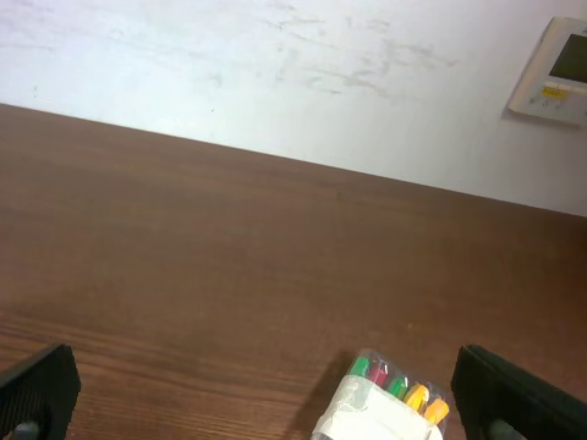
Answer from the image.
The distance between the camera and point [296, 80] comes out to 0.581 meters.
From the viewpoint of this photo, the screen near [582, 67] is 0.566 meters away.
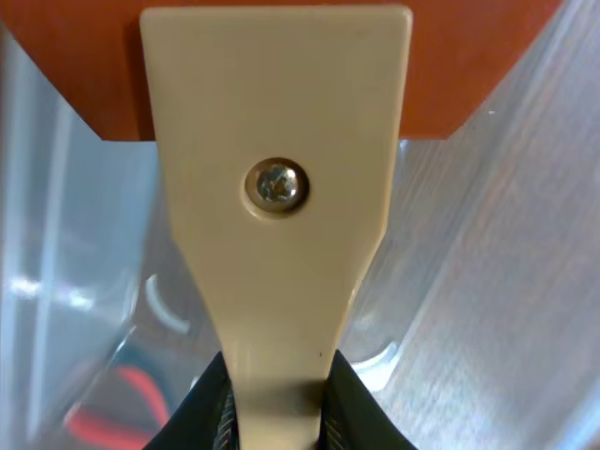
The distance between the camera and point [578, 204] comes out to 0.212 meters.
From the viewpoint of this photo, the scraper near [275, 113] is 0.053 meters away.
